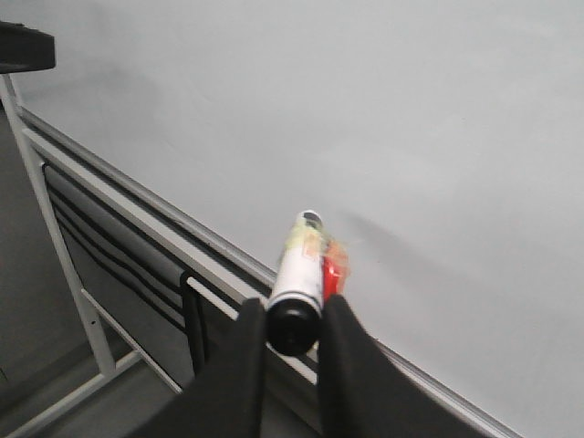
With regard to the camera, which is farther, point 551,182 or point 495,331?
point 495,331

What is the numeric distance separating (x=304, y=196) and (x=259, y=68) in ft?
0.31

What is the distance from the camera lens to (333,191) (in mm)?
308

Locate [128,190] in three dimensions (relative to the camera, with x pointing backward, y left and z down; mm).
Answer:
(-583, 218, -25)

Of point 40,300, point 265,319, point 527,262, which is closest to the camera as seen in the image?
point 265,319

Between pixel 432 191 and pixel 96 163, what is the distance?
1.505 feet

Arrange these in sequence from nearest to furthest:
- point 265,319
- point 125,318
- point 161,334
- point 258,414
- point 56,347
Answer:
point 258,414, point 265,319, point 161,334, point 125,318, point 56,347

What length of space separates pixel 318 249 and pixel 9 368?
1.27 metres

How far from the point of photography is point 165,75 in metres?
0.38

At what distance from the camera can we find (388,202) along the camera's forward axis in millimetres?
279

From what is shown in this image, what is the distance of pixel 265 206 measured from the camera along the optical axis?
0.37 metres

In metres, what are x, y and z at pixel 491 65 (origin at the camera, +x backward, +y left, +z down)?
(-0.205, -0.089, -0.066)

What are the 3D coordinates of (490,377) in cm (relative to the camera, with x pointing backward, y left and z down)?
(-28.4, -12.3, 10.6)

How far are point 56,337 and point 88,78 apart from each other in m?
0.93

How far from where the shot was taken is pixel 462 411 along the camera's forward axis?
0.31 metres

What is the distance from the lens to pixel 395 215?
280 mm

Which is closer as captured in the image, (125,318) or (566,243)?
(566,243)

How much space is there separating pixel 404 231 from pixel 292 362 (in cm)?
23.9

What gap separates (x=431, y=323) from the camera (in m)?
0.30

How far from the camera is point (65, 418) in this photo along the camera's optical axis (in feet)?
3.91

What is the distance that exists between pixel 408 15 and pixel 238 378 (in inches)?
7.91

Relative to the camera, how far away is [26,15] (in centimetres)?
52.4

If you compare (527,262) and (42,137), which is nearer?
(527,262)
